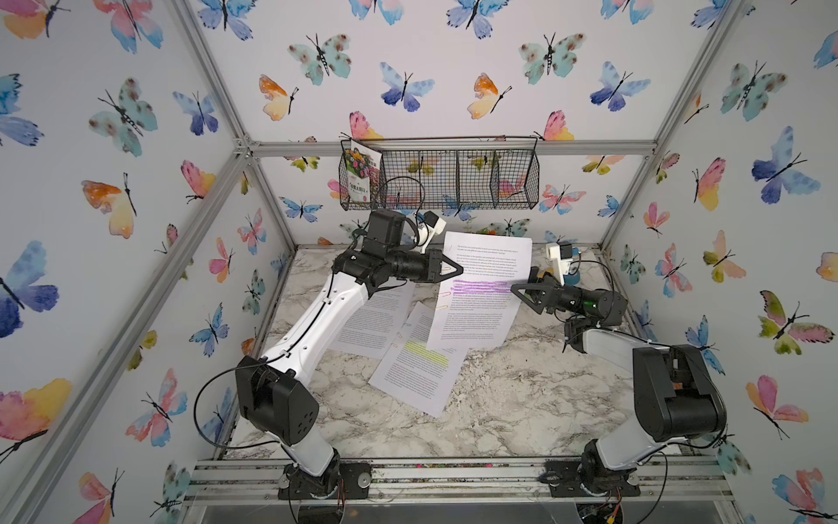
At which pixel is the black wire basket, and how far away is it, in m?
(472, 172), 0.986 m
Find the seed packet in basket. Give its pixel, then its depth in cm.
(361, 162), 89.6 cm
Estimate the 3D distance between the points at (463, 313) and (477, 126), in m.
0.533
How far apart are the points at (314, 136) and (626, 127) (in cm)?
88.2
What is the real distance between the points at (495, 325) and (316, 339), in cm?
46.1
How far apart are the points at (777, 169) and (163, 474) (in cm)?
137.2
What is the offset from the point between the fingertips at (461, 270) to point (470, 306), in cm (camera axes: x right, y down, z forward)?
2.2, 8.1, 3.1
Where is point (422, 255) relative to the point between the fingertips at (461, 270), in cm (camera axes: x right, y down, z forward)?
-8.4, -3.0, -5.3
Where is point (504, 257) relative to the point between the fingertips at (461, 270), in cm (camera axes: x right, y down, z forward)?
9.8, -3.0, 2.0
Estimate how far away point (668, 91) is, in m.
0.849
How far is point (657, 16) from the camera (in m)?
0.738
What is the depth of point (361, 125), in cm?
92.4
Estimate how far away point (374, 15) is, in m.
0.734
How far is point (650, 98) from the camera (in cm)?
85.7
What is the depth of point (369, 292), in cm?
56.2
